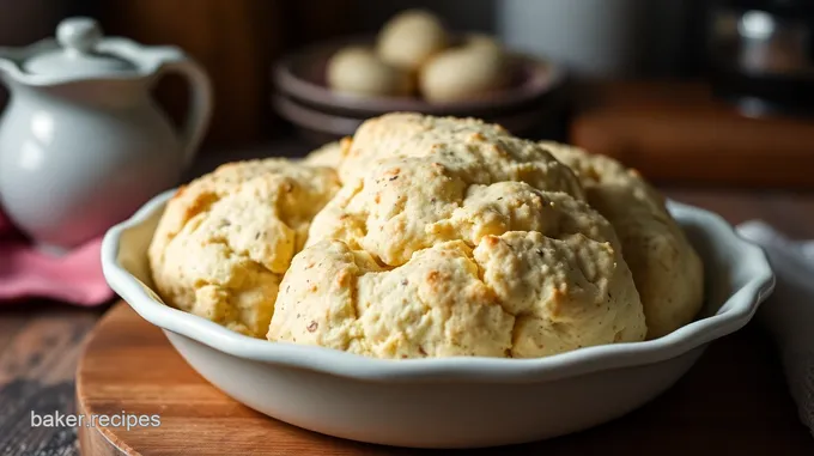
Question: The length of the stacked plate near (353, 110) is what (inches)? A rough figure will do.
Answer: 7

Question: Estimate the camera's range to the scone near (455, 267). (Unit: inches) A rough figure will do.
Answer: 23

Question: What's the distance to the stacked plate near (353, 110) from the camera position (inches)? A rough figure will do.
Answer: 36

